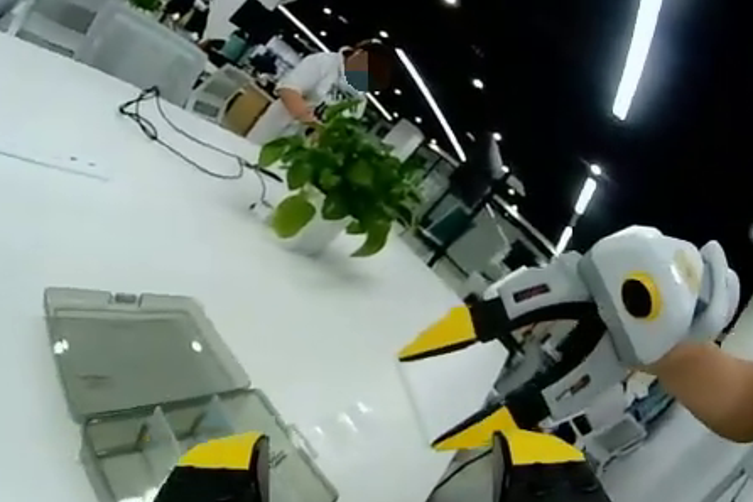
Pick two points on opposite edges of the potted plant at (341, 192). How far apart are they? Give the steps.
Actual size ~ 28.9 cm
Edge pixels: (293, 136), (384, 243)
Size in pixels = sqrt((384 - 293)**2 + (243 - 136)**2) = 140 px
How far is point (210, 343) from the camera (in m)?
0.299
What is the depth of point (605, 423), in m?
1.881
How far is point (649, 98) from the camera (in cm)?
213.1
